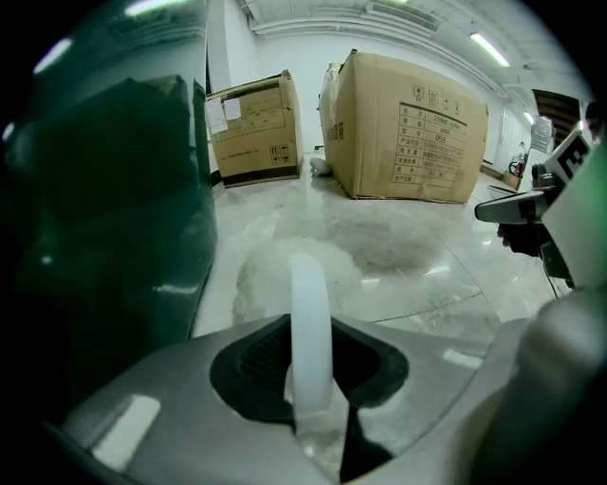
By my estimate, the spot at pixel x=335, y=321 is 84 millimeters from the camera.
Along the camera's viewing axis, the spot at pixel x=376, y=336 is 61 millimeters out.
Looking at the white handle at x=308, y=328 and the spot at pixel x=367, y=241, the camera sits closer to the white handle at x=308, y=328.
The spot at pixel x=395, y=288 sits 195 millimeters from the camera.
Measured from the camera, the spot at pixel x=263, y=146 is 621 millimeters away.
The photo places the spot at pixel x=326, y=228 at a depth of 334 millimeters.
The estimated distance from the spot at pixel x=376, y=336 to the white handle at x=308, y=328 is 39 millimeters.
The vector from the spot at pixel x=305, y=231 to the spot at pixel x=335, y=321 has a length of 260 millimeters.
